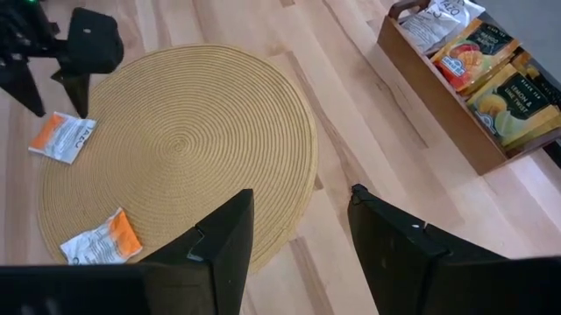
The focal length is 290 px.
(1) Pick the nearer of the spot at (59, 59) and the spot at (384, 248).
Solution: spot at (384, 248)
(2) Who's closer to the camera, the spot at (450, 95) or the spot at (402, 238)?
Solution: spot at (402, 238)
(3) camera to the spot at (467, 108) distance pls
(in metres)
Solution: 0.327
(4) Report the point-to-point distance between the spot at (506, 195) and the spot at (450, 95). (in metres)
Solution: 0.132
